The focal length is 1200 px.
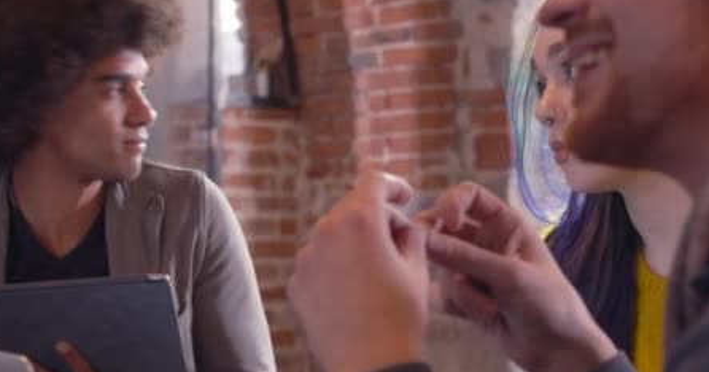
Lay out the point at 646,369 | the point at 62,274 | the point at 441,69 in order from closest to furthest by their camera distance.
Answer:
the point at 646,369 → the point at 62,274 → the point at 441,69

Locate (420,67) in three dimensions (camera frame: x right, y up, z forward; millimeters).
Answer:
(203, 364, 3670)

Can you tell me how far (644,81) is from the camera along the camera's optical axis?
75 cm

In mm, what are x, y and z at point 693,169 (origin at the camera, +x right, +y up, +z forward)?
(222, 11, 775)

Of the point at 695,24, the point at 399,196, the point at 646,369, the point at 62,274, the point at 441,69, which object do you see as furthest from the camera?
the point at 441,69

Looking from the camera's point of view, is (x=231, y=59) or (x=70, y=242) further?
(x=231, y=59)

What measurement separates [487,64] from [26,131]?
5.99 feet

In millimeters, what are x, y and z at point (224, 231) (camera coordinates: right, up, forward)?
(-201, -70, 1865)

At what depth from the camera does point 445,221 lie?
3.38 ft

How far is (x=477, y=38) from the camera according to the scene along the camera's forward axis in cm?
356

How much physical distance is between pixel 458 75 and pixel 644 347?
2.09 meters

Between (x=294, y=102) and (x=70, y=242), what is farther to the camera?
(x=294, y=102)

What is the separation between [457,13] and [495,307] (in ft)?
8.72

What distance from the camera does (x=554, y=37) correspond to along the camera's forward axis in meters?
1.73

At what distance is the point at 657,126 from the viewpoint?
76 centimetres

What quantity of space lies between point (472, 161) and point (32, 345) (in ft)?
7.21

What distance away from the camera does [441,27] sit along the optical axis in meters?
3.64

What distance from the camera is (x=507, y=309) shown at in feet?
3.39

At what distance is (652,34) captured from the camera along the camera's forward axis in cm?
75

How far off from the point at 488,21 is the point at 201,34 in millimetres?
1001

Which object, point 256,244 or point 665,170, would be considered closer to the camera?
point 665,170

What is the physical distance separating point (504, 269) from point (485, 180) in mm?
2531

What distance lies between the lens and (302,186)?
4.25 meters
